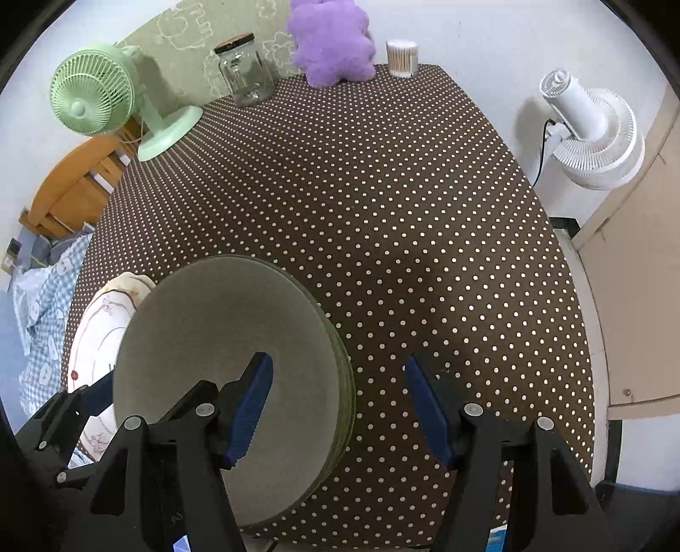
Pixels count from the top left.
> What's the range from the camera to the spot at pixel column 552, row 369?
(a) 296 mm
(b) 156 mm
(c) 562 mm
(b) 156 mm
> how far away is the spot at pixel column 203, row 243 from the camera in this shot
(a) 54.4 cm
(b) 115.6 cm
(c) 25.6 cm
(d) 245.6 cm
(c) 25.6 cm
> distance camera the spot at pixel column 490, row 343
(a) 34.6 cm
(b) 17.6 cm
(b) 17.6 cm
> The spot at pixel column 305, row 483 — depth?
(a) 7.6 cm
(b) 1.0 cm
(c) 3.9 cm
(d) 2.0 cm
(a) 7.6 cm
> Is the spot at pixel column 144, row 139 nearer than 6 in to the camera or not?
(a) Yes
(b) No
(b) No
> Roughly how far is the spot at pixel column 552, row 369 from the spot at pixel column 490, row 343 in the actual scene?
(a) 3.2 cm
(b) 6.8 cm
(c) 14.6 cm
(b) 6.8 cm
